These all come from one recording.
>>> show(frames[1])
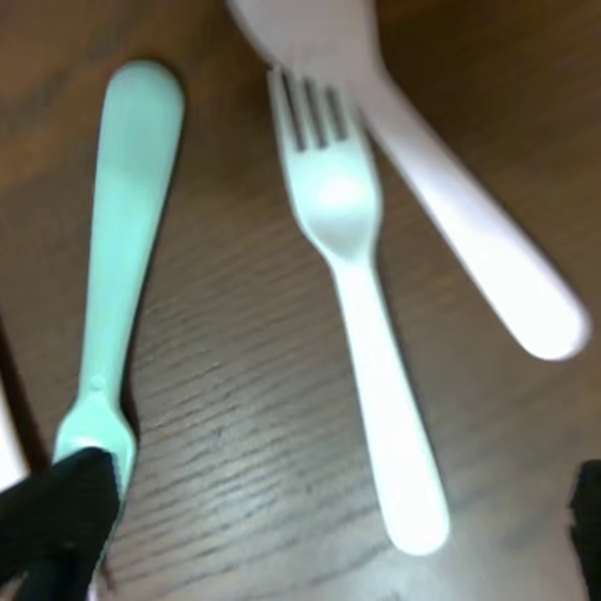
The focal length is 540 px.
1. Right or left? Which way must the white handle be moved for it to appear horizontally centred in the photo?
Left.
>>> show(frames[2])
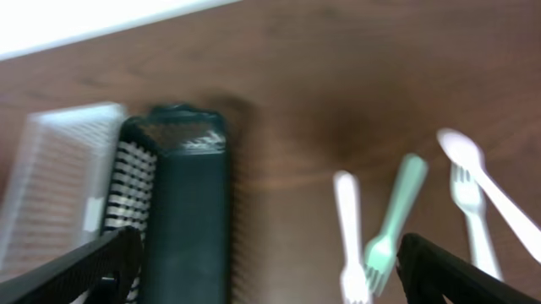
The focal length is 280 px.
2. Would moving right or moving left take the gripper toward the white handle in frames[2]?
Right.
